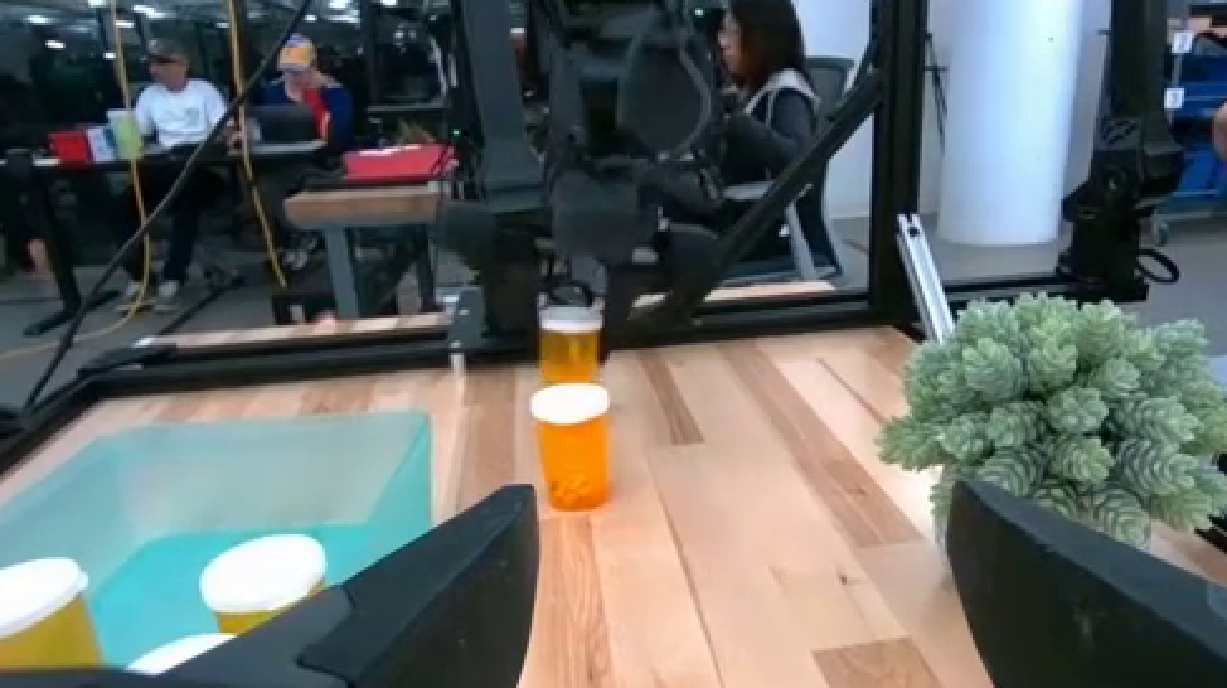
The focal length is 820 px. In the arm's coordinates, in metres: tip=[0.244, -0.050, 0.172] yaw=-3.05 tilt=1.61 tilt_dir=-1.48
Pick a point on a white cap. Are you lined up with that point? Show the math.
White cap: pixel (18, 596)
Spot straight below the gripper: below the image
Offset right in the image ≈ -0.265 m
Offset up in the image ≈ 0.170 m
Image right, in the arm's axes = (cos(yaw), sin(yaw)) = (cos(-3.05), sin(-3.05)) = (-0.996, -0.091)
Image up, in the arm's axes = (-sin(yaw), cos(yaw)) = (0.091, -0.996)
Move = offset right · image right + offset up · image up = -0.265 · (-0.996, -0.091) + 0.170 · (0.091, -0.996) = (0.279, -0.145) m
Goal = tip + move = (0.244, -0.050) + (0.279, -0.145) = (0.523, -0.195) m
Distance to move = √(0.279² + (-0.145)²) = 0.314 m
Lined up (within 0.02 m)? 0.314 ≥ 0.02, so no
